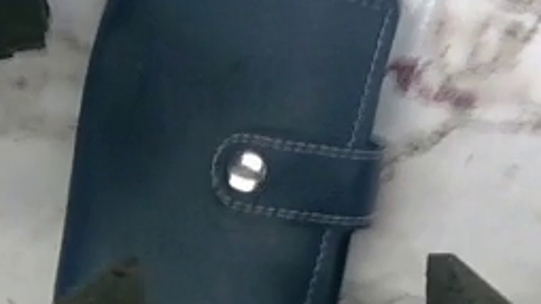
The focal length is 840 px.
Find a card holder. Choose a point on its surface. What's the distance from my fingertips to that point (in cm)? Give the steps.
Where the fingertips would meet: pixel (285, 274), depth ≈ 14.9 cm
Card holder: pixel (230, 154), depth ≈ 20.8 cm
Ahead = object depth - fingertip depth = 20.8 - 14.9 = 5.9 cm
Right of the fingertips ≈ -1.6 cm
Down from the fingertips ≈ -2.2 cm
Total distance = sqrt(ahead^2 + right^2 + down^2) = sqrt(5.9^2 + (-1.6)^2 + (-2.2)^2) = 6.5 cm
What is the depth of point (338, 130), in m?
0.205
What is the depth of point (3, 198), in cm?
24.4
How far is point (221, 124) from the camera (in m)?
0.209
